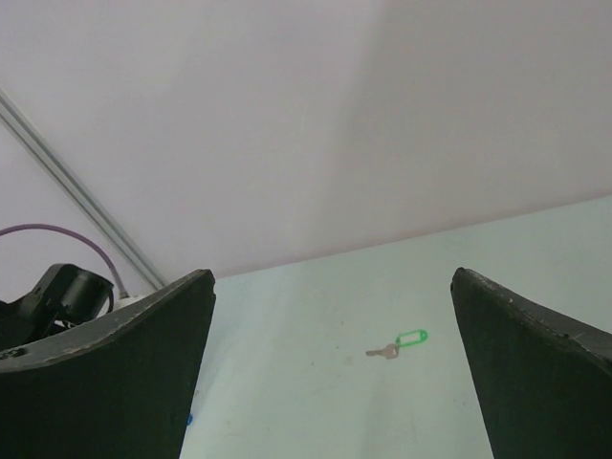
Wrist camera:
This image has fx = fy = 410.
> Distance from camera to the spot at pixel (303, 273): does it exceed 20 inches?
Yes
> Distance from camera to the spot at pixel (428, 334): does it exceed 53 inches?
No
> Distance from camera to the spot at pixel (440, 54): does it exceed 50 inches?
No
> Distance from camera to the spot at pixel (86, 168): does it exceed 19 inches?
Yes
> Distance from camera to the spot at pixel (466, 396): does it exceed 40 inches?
No
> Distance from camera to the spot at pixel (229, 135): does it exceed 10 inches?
Yes
